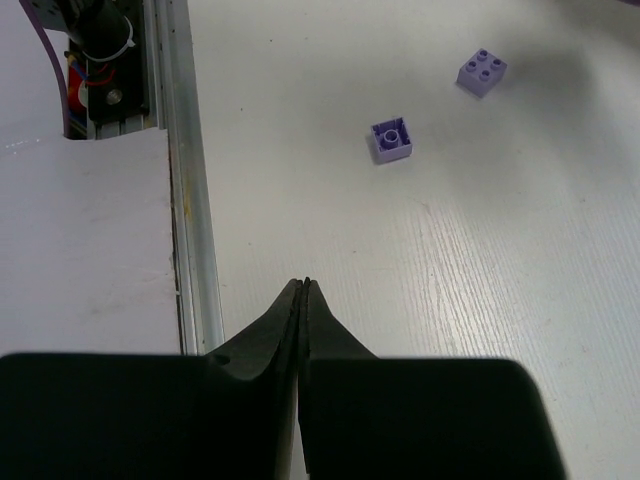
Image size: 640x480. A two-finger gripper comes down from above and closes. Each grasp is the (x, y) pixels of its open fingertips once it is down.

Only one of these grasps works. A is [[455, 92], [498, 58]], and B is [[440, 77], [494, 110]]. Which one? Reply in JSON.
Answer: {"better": "A", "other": "slips"}

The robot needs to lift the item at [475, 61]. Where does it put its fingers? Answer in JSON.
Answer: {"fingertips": [[453, 62], [509, 93]]}

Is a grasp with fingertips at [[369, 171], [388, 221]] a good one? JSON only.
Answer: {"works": false, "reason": "misses"}

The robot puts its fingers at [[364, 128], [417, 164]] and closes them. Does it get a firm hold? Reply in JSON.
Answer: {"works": true}

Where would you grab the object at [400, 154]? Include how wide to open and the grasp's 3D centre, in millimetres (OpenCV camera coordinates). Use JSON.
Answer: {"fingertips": [[363, 151], [418, 136]], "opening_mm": 54, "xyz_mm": [68, -99, 380]}

